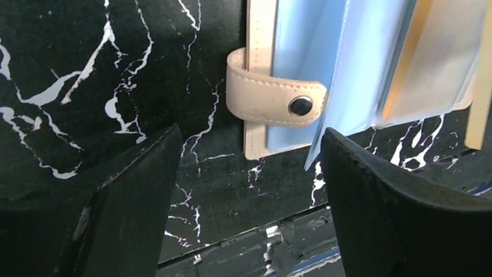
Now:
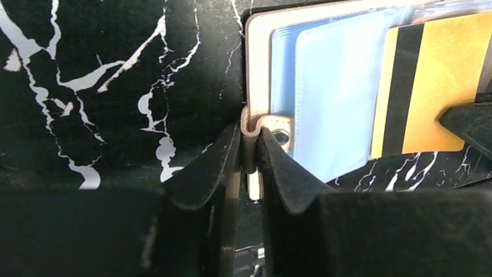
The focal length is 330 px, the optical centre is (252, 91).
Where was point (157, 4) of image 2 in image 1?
[98, 11]
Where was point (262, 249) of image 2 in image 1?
[271, 228]
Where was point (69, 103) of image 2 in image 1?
[37, 117]
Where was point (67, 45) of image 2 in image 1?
[19, 64]
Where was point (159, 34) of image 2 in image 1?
[108, 40]
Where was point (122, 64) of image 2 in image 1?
[79, 74]
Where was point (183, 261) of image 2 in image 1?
on the gripper
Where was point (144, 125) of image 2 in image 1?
[117, 129]
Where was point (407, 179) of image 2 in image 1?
[414, 146]
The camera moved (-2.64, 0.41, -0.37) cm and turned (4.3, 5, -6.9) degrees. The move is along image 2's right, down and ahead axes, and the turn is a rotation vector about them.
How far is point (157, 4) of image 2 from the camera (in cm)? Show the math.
In image 1: (98, 11)
Lens distortion: small
Corrected for the turn = (98, 11) rotated by (-4.3, -5, 6.9) degrees = (74, 14)
Parallax in x = 74 − 157 = -83 px
Pixels from centre = 74 − 252 = -178 px
Depth = (focal length × move right − pixels from centre × move ahead) ÷ parallax = (330 × (-2.64) − (-178) × (-0.37)) ÷ (-83) = (-871.2 − 65.86) ÷ (-83) = -937.06 ÷ (-83) = 11.3 cm
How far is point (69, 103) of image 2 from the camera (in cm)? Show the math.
In image 1: (37, 117)
Lens distortion: small
Corrected for the turn = (37, 117) rotated by (-4.3, -5, 6.9) degrees = (-11, 115)
Parallax in x = -11 − 69 = -80 px
Pixels from centre = -11 − 252 = -263 px
Depth = (focal length × move right − pixels from centre × move ahead) ÷ parallax = (330 × (-2.64) − (-263) × (-0.37)) ÷ (-80) = (-871.2 − 97.31) ÷ (-80) = -968.51 ÷ (-80) = 12.1 cm
